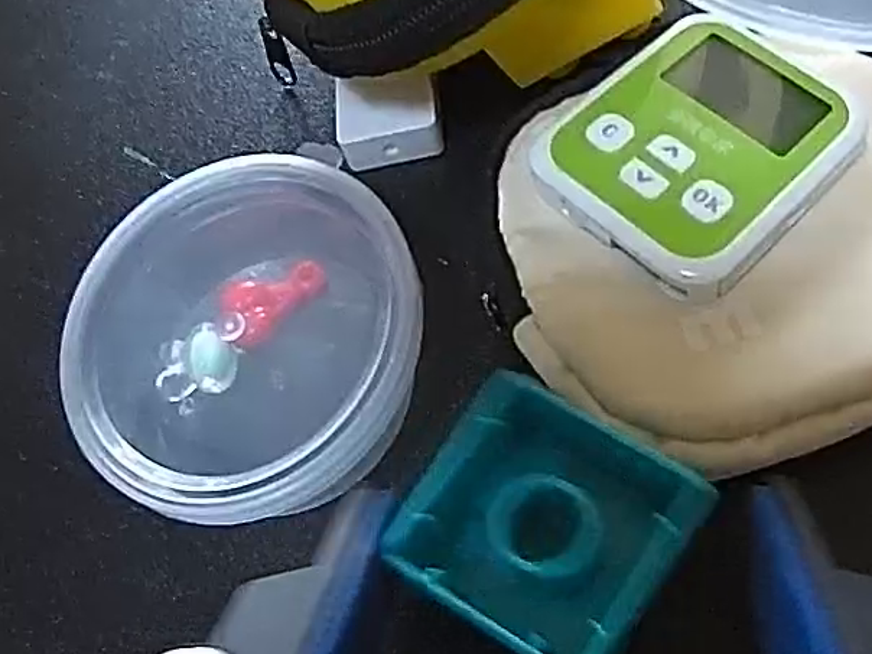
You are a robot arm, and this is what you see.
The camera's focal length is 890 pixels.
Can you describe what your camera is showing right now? I'm looking down at a dark surface with a round clear plastic container, a cream padded pouch and a teal square block. A green and white device with a screen and buttons lies on the pouch, and part of a yellow and black zippered item shows at the top. My blue gripper fingers are at the bottom, on either side of the teal block.
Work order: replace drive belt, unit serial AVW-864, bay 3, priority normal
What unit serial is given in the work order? AVW-864
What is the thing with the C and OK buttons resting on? It is resting on the cream pouch.
How far should the jaws open to grab the teal toy block located at [550, 539], in inches? 1.3 in
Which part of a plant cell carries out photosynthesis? The chloroplast
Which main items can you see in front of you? Clear container, green device, cream pouch, teal block, yellow zippered item, small white box
